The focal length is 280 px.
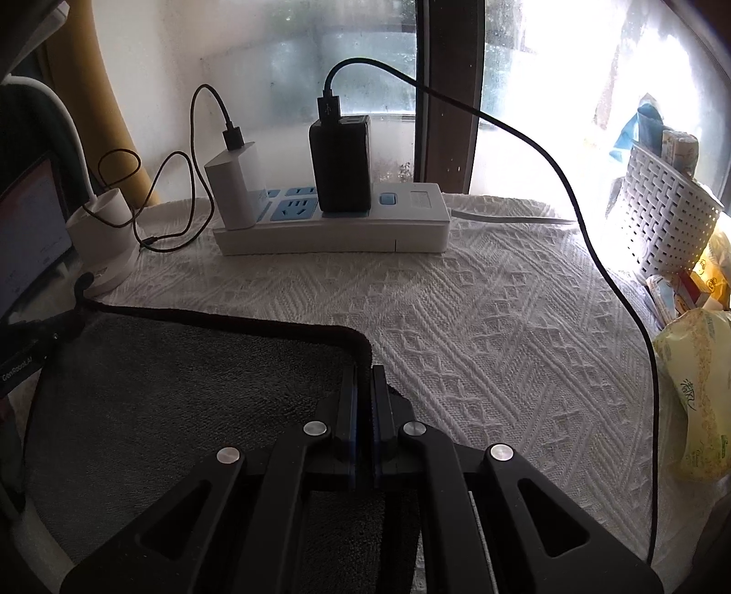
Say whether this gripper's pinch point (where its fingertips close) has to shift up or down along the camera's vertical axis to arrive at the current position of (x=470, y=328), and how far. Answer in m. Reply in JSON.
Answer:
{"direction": "up", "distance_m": 0.019}

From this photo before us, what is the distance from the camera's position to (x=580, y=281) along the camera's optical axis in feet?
0.59

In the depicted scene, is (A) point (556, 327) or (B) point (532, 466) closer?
(B) point (532, 466)

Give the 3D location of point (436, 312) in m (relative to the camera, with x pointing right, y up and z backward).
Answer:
(0.046, -0.008, -0.168)

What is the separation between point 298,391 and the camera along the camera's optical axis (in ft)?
0.42

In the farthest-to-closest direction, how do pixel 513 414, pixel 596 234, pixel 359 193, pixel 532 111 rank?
pixel 532 111, pixel 596 234, pixel 359 193, pixel 513 414

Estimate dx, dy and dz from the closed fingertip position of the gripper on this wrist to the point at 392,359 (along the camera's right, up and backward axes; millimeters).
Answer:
(15, 4, -20)

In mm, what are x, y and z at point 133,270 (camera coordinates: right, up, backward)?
(-236, 30, -220)

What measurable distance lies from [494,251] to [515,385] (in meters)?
0.12

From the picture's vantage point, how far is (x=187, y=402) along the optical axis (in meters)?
0.12

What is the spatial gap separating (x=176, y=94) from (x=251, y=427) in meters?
0.55

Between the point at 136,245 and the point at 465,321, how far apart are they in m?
0.33

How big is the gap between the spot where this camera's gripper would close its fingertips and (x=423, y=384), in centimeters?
3.2

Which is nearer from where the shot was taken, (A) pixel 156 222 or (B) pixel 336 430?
(B) pixel 336 430

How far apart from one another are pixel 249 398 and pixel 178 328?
0.255 feet

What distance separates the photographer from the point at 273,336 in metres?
0.15

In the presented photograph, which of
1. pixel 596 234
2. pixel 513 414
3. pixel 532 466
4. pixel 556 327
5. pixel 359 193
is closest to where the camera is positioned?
pixel 532 466

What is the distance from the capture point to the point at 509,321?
159 mm

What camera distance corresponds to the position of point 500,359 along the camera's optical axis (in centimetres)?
14.3

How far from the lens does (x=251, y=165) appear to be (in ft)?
0.61

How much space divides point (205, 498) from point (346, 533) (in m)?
0.06

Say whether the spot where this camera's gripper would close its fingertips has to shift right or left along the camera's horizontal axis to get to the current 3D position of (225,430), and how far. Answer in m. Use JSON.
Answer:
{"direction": "left", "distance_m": 0.066}

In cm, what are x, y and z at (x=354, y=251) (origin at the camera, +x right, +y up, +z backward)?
(-0.5, 3.6, -21.1)

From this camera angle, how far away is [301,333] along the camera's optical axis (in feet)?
0.49

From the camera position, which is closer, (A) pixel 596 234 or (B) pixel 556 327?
(B) pixel 556 327

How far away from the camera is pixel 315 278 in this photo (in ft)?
0.64

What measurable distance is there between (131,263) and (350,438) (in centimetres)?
29.0
